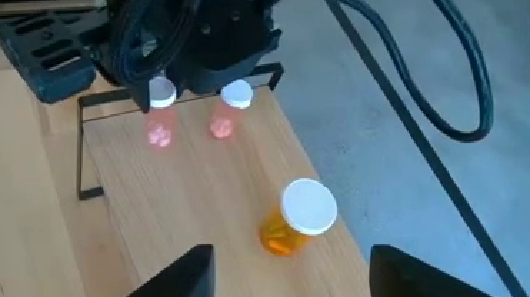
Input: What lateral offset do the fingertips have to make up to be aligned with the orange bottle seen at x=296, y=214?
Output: 3.1 cm to the right
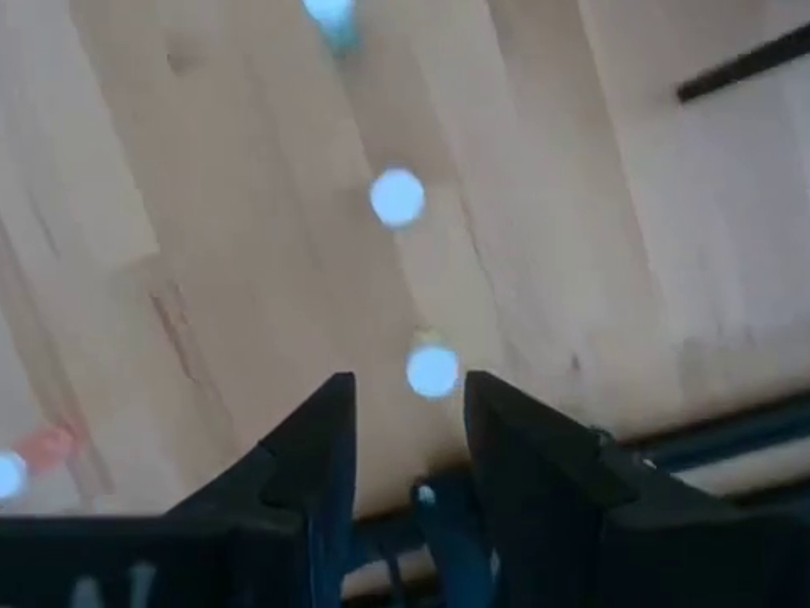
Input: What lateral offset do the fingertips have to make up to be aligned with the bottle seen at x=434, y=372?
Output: 3.0 cm to the right
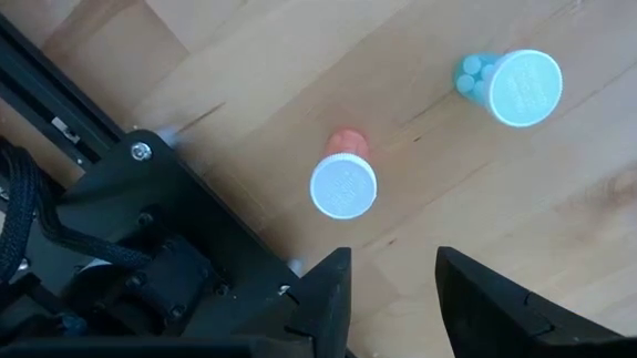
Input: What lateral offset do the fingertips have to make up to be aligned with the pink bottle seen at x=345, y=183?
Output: 1.5 cm to the left
